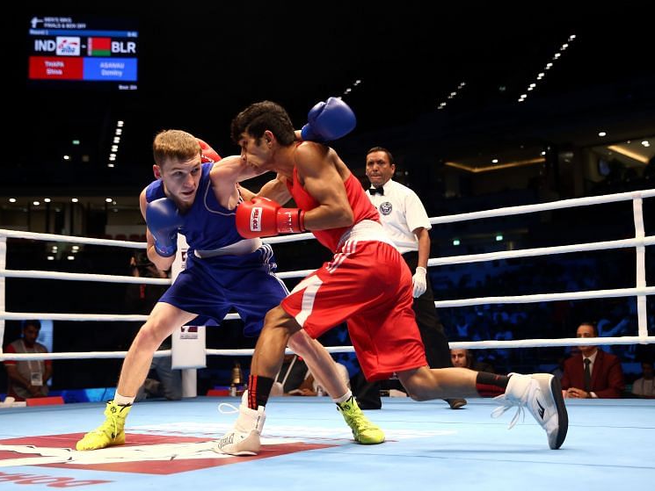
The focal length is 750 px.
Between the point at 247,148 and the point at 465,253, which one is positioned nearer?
the point at 247,148

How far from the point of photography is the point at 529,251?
3470 millimetres

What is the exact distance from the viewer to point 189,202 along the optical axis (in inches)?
90.8

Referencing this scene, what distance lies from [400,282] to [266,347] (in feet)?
1.33

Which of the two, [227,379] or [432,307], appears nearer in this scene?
[432,307]

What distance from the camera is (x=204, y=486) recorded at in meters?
1.44

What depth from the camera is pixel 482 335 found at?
902 centimetres

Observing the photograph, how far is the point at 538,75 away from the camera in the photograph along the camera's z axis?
14.3 meters

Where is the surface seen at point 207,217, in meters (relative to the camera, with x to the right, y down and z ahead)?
(-0.37, -0.09, 2.34)

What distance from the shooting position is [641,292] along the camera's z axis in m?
3.13

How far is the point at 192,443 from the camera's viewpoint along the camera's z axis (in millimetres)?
2173

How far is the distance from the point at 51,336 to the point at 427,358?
27.4 ft

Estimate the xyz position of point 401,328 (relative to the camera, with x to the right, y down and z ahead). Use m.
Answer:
(0.20, 0.22, 2.03)

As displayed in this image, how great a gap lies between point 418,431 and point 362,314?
59cm

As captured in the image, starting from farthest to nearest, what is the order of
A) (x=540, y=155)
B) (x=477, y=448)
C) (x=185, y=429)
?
(x=540, y=155)
(x=185, y=429)
(x=477, y=448)

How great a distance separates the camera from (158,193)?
236 centimetres

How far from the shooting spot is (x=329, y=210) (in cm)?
195

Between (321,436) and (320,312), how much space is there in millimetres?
594

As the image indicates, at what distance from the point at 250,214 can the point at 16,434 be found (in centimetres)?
123

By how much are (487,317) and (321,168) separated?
291 inches

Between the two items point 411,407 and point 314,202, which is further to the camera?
point 411,407

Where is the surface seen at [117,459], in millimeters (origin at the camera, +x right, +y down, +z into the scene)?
(-515, 526, 1836)

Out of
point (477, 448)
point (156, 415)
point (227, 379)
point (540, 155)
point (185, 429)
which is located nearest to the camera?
point (477, 448)
